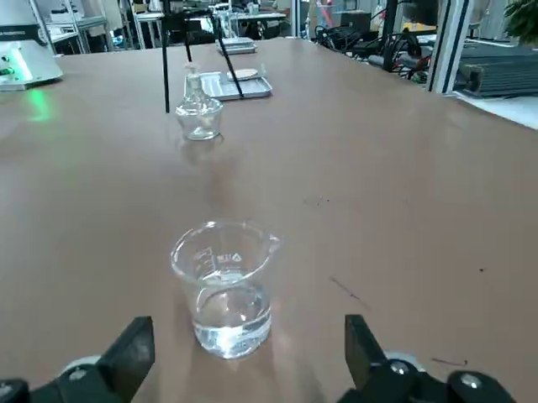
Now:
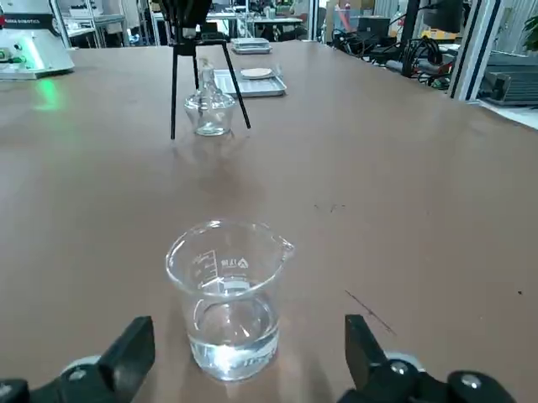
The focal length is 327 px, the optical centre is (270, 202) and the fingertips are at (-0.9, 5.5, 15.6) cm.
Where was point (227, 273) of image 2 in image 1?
[224, 267]
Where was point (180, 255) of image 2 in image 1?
[182, 253]
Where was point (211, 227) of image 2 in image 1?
[207, 227]
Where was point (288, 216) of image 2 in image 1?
[277, 212]
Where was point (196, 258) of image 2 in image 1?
[196, 254]
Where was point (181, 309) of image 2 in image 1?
[185, 299]
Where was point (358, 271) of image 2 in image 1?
[342, 260]
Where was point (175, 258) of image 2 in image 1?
[178, 255]
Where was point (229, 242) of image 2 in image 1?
[223, 239]
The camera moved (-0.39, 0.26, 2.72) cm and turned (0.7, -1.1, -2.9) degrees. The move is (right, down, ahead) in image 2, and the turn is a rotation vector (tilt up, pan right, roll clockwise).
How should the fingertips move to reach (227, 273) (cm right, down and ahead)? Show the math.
In image 1: (224, 267)
Lens distortion: small
With the camera's turn undone = (224, 267) rotated by (-0.7, 1.1, 2.9) degrees = (227, 269)
Disparity in y = 269 - 273 = -4 px, too small to triangulate
Depth by eye ~ 19.7 cm
Right of the camera = (x - centre x) * depth / focal length = (227 - 270) * 19.7 / 327 = -2.6 cm
Down from the camera = (y - centre y) * depth / focal length = (273 - 202) * 19.7 / 327 = 4.3 cm
From the fingertips = (right, down, depth) - fingertips = (-2.6, 4.3, 19.7) - (-0.9, 5.5, 15.6) = (-1.7, -1.2, 4.1) cm
Would the fingertips close on that exact spot? no
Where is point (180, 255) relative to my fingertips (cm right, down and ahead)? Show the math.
In image 1: (182, 253)
Lens distortion: small
With the camera's turn undone = (182, 253) rotated by (-0.7, 1.1, 2.9) degrees = (186, 252)
Disparity in x = 186 - 180 = 6 px, too small to triangulate
Depth by eye ~ 17.6 cm
Right of the camera = (x - centre x) * depth / focal length = (180 - 270) * 17.6 / 327 = -4.8 cm
Down from the camera = (y - centre y) * depth / focal length = (255 - 202) * 17.6 / 327 = 2.9 cm
From the fingertips = (right, down, depth) - fingertips = (-4.8, 2.9, 17.6) - (-0.9, 5.5, 15.6) = (-3.9, -2.6, 2.0) cm
Would the fingertips close on that exact spot? no
